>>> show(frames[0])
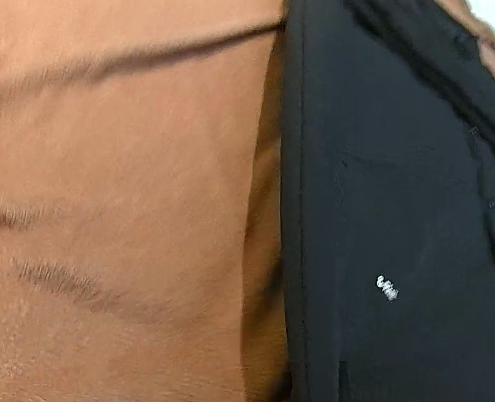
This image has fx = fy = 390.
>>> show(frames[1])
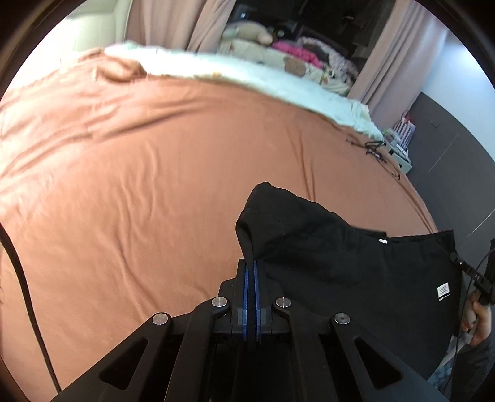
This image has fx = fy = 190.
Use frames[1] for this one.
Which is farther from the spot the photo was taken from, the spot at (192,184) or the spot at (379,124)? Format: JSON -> {"estimate": "spot at (379,124)"}
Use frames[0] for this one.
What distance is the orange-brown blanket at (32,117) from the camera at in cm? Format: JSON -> {"estimate_cm": 11.9}
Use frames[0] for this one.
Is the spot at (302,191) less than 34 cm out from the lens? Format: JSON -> {"estimate": true}
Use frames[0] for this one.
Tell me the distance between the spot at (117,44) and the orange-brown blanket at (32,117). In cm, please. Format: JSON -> {"estimate_cm": 5.4}
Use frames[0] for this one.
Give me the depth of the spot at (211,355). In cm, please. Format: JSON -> {"estimate_cm": 12.3}
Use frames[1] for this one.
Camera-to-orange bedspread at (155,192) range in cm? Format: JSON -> {"estimate_cm": 23.6}
